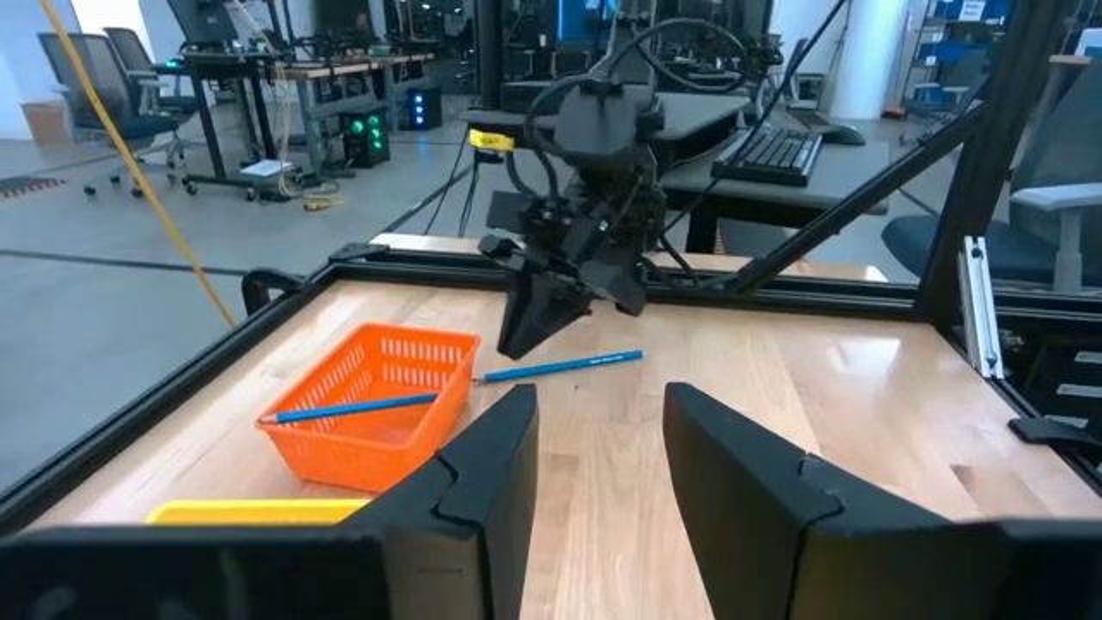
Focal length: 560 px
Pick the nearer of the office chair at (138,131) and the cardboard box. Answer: the office chair
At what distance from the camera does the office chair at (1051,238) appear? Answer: around 146.0 cm
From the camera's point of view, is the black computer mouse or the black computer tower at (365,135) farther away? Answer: the black computer tower
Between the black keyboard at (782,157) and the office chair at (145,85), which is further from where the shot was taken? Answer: the office chair
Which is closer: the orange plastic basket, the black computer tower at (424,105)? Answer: the orange plastic basket
